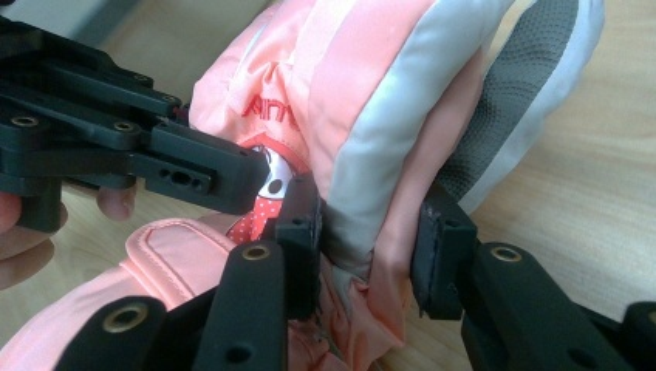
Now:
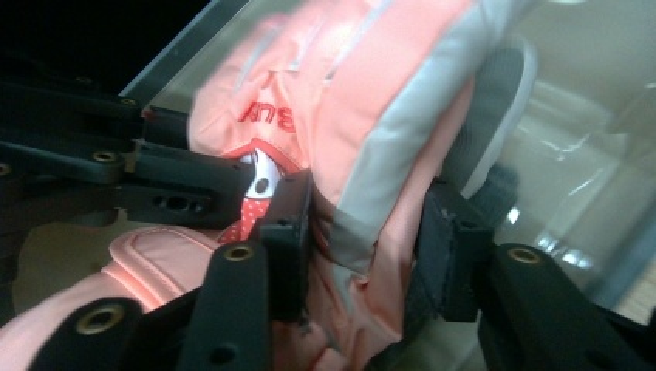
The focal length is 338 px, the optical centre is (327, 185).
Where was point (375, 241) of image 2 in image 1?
moved
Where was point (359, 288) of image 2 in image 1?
moved
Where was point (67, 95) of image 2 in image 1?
moved
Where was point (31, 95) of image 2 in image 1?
moved
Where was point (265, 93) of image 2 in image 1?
moved
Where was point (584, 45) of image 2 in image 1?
out of view
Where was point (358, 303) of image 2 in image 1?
moved
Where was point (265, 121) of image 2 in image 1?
moved
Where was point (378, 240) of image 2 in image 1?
moved
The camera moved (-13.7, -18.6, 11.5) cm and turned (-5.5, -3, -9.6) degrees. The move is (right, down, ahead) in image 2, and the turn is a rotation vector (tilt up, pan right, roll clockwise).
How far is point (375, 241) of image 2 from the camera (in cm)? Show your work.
Match in image 1: it moved, so can't triangulate
Estimated depth: about 8.8 cm
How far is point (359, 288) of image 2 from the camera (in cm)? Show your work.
Match in image 1: it moved, so can't triangulate
Estimated depth: about 9.1 cm
